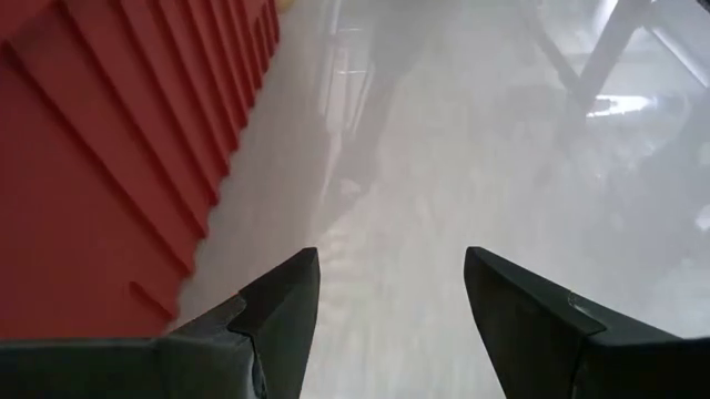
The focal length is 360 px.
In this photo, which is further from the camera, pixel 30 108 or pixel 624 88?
pixel 624 88

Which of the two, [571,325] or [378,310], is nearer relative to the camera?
[571,325]

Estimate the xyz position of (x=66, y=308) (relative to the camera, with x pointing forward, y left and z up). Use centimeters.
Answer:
(14.2, 11.6, -4.2)

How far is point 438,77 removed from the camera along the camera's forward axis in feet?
1.288

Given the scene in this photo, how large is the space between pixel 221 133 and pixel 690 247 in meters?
0.365

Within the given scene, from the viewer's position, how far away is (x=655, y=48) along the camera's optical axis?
0.405m

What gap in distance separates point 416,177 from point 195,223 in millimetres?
177

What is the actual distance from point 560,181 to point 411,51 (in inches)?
9.20

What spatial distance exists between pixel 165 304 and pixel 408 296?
156mm

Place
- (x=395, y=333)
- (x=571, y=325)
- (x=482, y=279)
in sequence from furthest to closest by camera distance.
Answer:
(x=395, y=333)
(x=482, y=279)
(x=571, y=325)

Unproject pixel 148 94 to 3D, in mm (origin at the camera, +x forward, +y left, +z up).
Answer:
(187, 111, 57)

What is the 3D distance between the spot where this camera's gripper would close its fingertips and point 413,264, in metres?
0.151

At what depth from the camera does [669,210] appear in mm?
273

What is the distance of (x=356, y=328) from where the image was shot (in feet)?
0.755

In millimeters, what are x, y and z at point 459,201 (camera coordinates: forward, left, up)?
(288, -81, 2)

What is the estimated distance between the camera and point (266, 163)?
0.323 meters

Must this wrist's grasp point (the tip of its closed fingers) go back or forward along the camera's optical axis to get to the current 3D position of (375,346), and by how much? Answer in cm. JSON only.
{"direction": "forward", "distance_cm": 11.3}

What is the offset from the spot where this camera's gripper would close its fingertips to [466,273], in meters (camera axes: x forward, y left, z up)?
(-0.004, -0.022, -0.001)

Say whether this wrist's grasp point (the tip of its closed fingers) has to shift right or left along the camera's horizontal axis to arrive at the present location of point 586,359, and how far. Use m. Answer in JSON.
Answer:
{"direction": "right", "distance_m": 0.026}

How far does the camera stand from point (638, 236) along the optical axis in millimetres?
261

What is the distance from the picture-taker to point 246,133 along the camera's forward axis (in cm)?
35.0

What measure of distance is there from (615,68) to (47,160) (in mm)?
488

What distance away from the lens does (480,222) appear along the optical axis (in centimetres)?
27.5

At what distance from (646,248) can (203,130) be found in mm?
333

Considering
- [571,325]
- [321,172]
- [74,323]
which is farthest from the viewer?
[321,172]

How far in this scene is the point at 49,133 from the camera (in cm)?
12.5

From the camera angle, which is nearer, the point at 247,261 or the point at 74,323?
the point at 74,323
